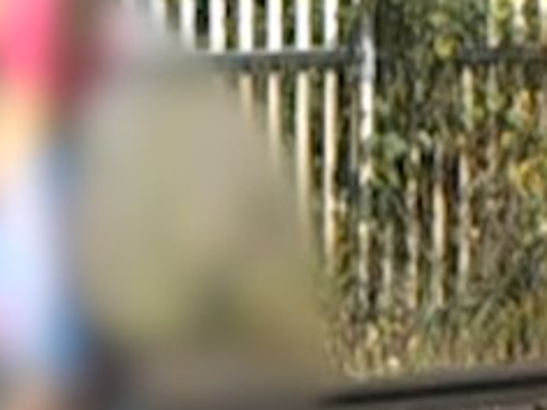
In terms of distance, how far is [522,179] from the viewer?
44.8 feet

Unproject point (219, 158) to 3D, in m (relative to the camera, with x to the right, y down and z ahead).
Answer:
(-0.01, -0.01, 0.68)

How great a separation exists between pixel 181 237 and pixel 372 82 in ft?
41.9

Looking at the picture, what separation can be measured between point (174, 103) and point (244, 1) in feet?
39.9

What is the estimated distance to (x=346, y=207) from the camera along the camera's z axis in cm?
1050

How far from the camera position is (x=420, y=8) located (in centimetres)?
1350

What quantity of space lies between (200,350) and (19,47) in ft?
0.26

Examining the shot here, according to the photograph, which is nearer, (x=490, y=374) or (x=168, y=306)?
(x=168, y=306)

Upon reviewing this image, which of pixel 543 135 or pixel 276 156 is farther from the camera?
pixel 543 135

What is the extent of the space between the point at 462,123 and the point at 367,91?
503 millimetres

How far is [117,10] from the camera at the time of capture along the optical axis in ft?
2.31

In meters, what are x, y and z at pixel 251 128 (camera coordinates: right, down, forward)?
(-0.01, -0.02, 0.73)

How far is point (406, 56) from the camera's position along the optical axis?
13.6 metres

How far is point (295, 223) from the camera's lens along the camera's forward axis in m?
0.72

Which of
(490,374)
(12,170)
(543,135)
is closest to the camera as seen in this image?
(12,170)

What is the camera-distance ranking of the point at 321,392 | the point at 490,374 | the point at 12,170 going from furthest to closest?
the point at 490,374, the point at 321,392, the point at 12,170

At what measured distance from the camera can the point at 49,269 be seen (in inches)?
25.9

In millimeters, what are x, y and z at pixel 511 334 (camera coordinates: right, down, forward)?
(1056, 577, 13026)

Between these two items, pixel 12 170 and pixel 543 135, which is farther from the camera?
pixel 543 135

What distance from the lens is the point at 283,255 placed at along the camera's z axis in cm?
70

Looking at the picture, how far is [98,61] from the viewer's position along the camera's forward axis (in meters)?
0.67

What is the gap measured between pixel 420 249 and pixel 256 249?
41.4 ft

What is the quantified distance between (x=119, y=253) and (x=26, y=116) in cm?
4
